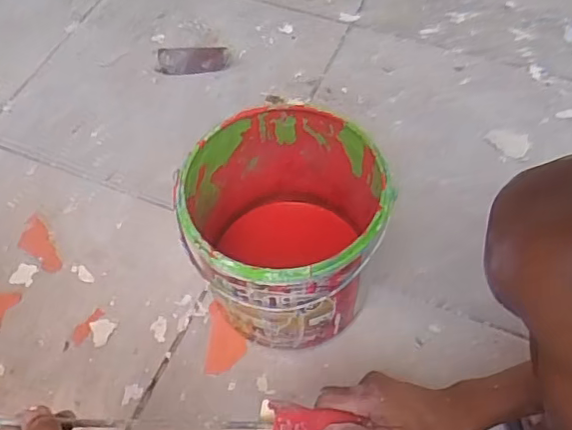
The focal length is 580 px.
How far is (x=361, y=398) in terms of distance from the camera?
467 millimetres

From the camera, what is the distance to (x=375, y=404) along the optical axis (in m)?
0.461

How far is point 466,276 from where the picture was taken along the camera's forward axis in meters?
0.661

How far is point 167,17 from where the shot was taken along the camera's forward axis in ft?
3.045

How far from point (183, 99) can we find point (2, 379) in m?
0.432

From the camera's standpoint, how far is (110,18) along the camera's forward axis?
0.923m

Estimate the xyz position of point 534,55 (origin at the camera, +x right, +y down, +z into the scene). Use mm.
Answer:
(355, -227, 832)

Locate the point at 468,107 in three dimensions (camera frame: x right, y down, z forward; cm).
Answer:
(24.8, -14.6, 79.2)

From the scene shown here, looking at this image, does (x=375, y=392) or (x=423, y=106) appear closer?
(x=375, y=392)

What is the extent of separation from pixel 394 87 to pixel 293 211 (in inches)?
10.35

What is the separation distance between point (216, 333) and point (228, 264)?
0.185 m

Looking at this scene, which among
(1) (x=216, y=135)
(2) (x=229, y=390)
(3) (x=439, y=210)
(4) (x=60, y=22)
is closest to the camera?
(1) (x=216, y=135)

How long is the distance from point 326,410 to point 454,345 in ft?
0.695

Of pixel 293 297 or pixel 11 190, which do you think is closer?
pixel 293 297

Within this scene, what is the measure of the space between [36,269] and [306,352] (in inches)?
13.31

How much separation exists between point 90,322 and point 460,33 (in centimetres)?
64.4

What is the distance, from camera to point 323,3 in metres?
0.921

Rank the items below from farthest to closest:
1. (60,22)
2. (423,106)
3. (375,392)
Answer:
(60,22)
(423,106)
(375,392)

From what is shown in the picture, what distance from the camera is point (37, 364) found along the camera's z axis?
0.632 metres

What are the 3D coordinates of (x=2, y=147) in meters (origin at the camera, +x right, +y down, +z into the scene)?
(-0.389, -0.092, 0.802)

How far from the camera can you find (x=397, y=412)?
455 mm

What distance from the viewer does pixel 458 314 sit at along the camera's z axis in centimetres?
63.8
